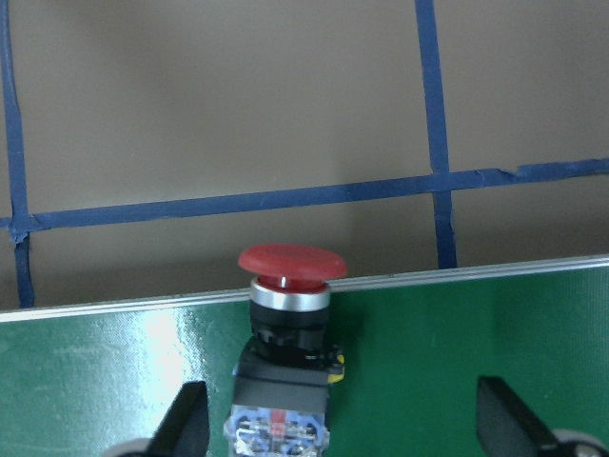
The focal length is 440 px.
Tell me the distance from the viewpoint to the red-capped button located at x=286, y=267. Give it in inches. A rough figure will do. 7 in
